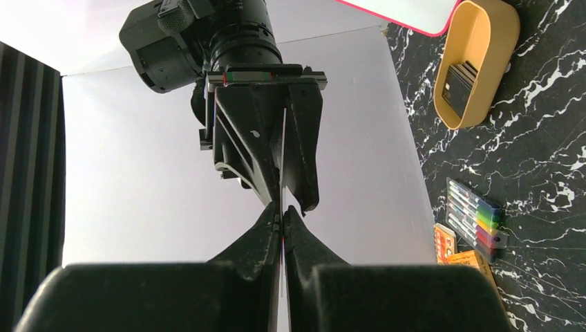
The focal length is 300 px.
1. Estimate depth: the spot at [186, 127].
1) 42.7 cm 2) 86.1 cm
2
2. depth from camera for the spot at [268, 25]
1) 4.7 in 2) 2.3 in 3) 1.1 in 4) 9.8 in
4
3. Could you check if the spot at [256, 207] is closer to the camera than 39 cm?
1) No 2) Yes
1
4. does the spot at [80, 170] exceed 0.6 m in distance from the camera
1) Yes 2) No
1
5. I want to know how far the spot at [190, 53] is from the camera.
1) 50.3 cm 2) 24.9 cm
2
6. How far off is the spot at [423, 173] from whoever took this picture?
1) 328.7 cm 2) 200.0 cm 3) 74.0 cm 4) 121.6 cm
3
